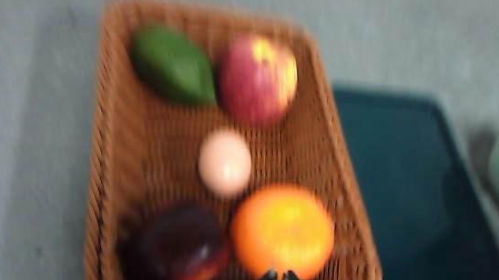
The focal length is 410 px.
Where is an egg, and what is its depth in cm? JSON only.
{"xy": [226, 161], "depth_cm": 32.5}
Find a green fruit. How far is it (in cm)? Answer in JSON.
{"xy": [172, 64], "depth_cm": 34.3}
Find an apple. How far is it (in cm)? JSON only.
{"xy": [257, 78], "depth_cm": 34.4}
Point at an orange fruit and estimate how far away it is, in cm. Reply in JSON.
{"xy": [283, 231], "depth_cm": 28.7}
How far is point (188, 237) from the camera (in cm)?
26.4
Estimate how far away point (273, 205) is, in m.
0.30
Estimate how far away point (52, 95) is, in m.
0.36
